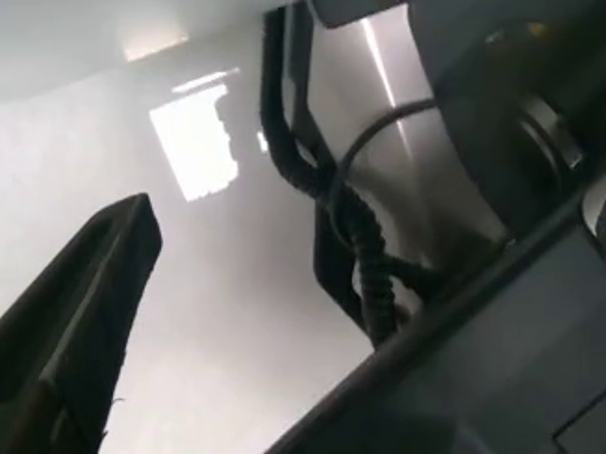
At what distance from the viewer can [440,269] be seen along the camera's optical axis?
45.6 cm

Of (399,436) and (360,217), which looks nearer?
(399,436)

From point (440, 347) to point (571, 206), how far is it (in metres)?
0.076

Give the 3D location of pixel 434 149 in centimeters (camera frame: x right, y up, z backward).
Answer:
(9.9, 5.8, -45.3)

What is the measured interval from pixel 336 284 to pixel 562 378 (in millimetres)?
274

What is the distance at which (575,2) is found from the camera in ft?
1.533

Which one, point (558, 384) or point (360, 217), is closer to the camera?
point (558, 384)

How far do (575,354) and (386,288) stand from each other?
0.665ft

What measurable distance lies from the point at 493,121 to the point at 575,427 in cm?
31.2

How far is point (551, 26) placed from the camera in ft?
1.581

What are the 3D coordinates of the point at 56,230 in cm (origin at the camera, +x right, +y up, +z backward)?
(-26.0, -0.5, -65.7)

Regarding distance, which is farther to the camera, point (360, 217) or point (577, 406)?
point (360, 217)

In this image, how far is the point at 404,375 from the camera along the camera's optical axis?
0.776 ft

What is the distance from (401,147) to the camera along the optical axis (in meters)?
0.447

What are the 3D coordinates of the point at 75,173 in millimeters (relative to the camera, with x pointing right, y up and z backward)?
(-240, 56, -656)

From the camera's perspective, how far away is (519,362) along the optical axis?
233 mm

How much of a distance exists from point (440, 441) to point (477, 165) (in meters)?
0.288

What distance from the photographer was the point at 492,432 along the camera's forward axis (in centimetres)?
23.4

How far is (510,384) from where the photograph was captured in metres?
0.233

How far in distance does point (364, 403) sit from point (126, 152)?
0.498m

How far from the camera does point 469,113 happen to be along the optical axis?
470 mm
